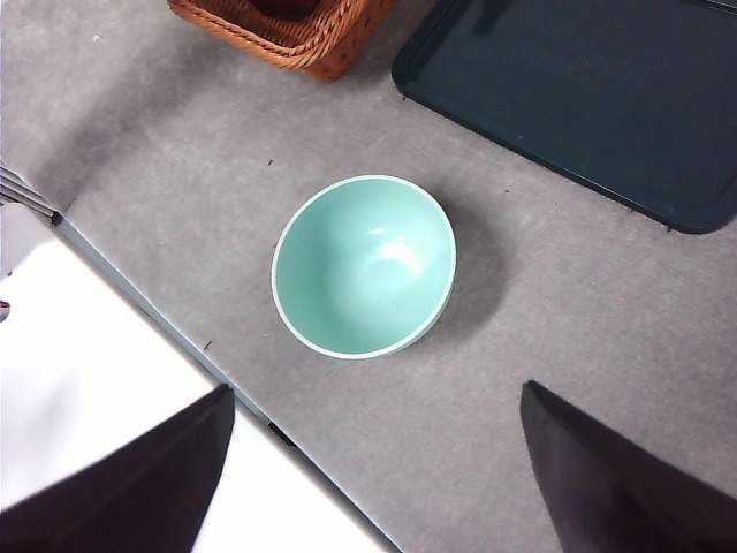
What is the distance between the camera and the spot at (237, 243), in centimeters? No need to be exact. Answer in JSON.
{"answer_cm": 42}
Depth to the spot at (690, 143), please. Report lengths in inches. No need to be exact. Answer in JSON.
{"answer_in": 13}
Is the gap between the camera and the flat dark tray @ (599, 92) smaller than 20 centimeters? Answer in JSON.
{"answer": false}
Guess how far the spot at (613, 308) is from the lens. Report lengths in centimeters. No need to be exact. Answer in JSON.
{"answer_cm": 32}
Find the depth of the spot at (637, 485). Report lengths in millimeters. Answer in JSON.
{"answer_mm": 77}
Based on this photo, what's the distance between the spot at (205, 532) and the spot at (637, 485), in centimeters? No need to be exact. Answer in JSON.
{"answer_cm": 34}
